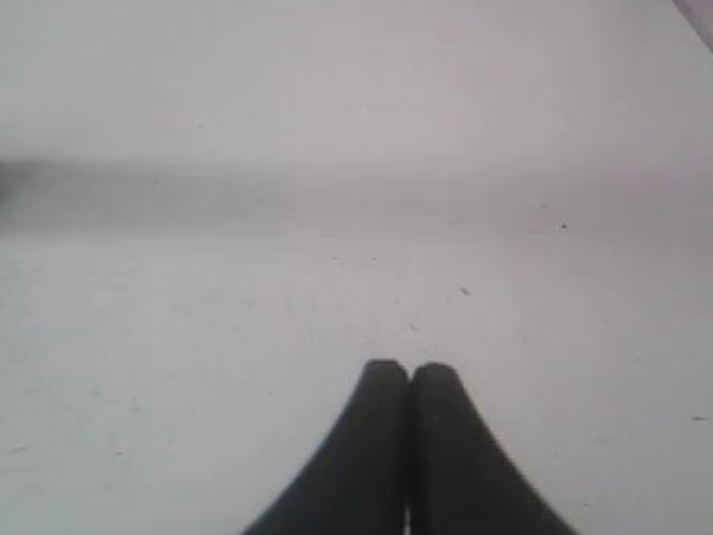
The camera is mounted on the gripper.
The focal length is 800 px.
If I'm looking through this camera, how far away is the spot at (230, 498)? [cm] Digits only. 29.6
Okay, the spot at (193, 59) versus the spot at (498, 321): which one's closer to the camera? spot at (498, 321)
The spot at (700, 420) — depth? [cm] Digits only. 32.6
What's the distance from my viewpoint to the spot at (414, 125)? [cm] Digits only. 49.6
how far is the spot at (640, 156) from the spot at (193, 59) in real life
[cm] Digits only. 30.6
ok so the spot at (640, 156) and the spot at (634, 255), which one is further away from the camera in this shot spot at (640, 156)
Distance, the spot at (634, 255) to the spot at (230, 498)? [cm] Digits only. 23.4
